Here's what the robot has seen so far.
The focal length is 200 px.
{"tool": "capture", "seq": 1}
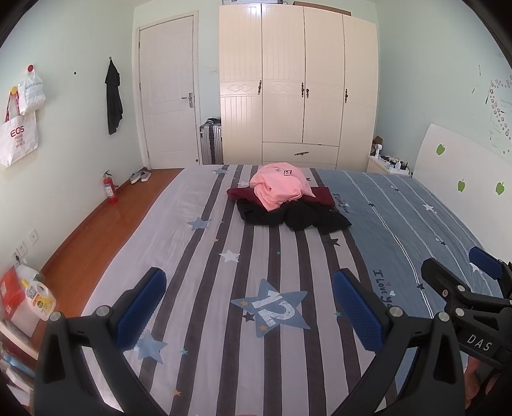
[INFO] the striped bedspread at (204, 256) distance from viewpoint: 68.9cm
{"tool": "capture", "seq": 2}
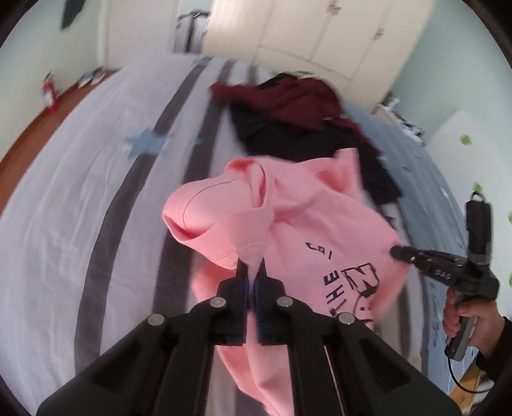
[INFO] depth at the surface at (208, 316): 6.8cm
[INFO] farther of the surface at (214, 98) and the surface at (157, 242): the surface at (214, 98)
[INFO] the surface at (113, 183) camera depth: 26.0cm
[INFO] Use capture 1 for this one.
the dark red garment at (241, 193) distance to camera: 98.0cm
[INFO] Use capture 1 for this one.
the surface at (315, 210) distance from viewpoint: 87.6cm
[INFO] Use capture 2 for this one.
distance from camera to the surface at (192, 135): 36.2cm
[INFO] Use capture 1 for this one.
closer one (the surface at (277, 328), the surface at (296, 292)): the surface at (277, 328)
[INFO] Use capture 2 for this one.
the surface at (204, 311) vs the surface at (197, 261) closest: the surface at (204, 311)
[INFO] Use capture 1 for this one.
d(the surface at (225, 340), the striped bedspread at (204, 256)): 33.0cm
